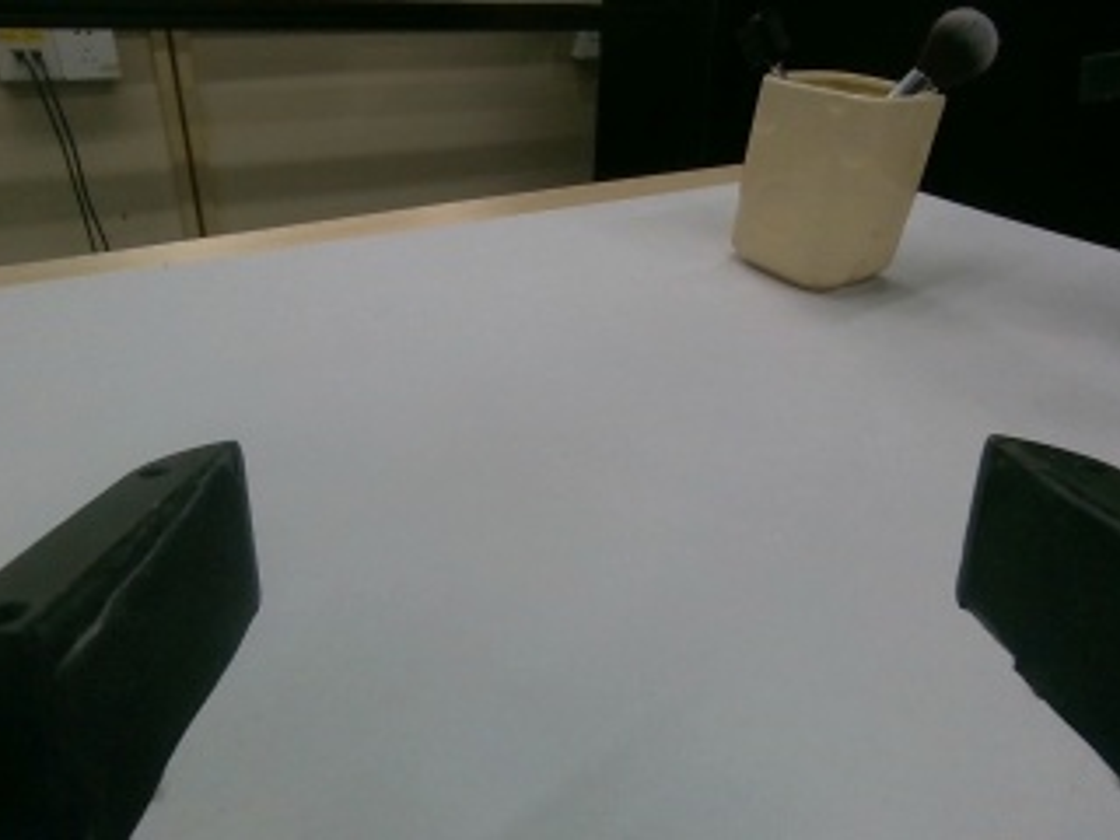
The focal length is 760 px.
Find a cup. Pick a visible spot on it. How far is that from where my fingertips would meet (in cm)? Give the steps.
Where the fingertips would meet: at (597, 471), depth ~ 11.4 cm
Cup: at (838, 138), depth ~ 40.1 cm
Forward = object depth - fingertip depth = 40.1 - 11.4 = 28.7 cm
Right of the fingertips ~ 15.2 cm
Down from the fingertips ~ -15.8 cm
Straight-line distance = sqrt(forward**2 + right**2 + down**2) = sqrt(28.7**2 + 15.2**2 + (-15.8)**2) = 36.1 cm
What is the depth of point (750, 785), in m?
0.182
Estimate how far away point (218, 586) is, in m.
0.084
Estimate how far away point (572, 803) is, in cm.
17.5
